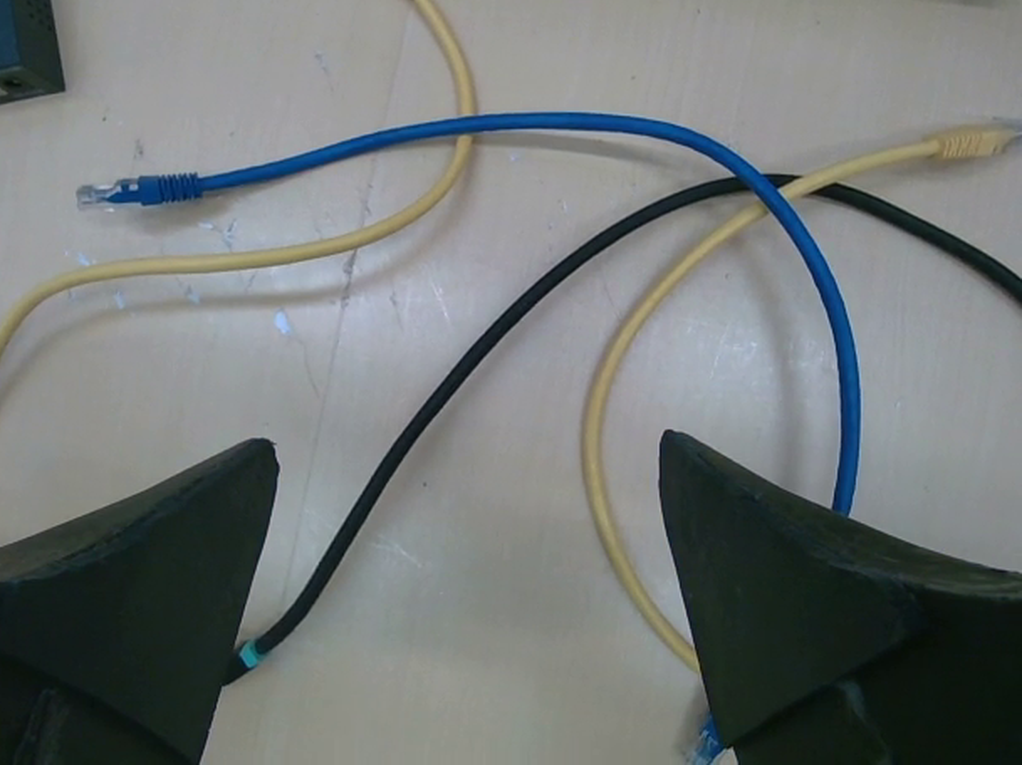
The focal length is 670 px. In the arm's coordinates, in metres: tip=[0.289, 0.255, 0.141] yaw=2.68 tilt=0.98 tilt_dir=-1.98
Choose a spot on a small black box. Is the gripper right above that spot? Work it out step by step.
Small black box: pixel (2, 27)
Spot straight below the gripper: (501, 445)
Offset right in the image ≈ -0.187 m
Offset up in the image ≈ 0.163 m
Image right, in the arm's axes = (cos(yaw), sin(yaw)) = (cos(2.68), sin(2.68)) = (-0.895, 0.445)
Image up, in the arm's axes = (-sin(yaw), cos(yaw)) = (-0.445, -0.895)
Move = offset right × image right + offset up × image up = -0.187 × (-0.895, 0.445) + 0.163 × (-0.445, -0.895) = (0.095, -0.229) m
New position = tip + move = (0.289, 0.255) + (0.095, -0.229) = (0.384, 0.026) m
Distance to move = √(0.095² + (-0.229)²) = 0.248 m
Lined up (within 0.02 m)? 0.248 ≥ 0.02, so no
